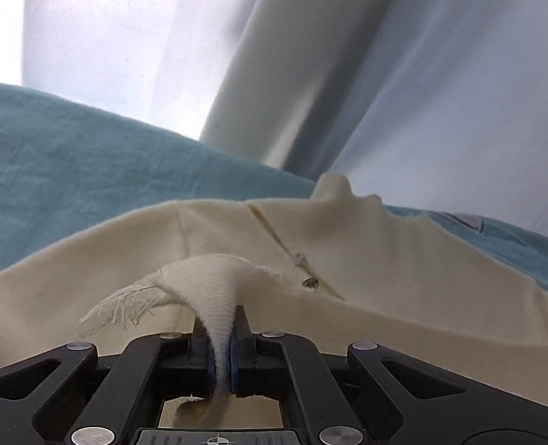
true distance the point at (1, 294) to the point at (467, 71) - 409 mm
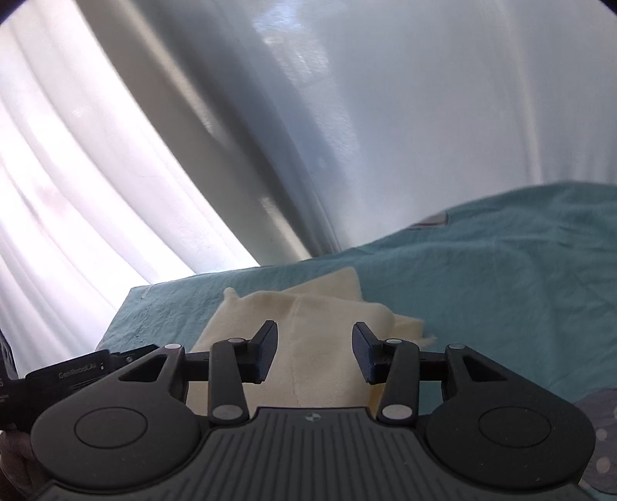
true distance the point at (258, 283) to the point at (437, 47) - 378 mm
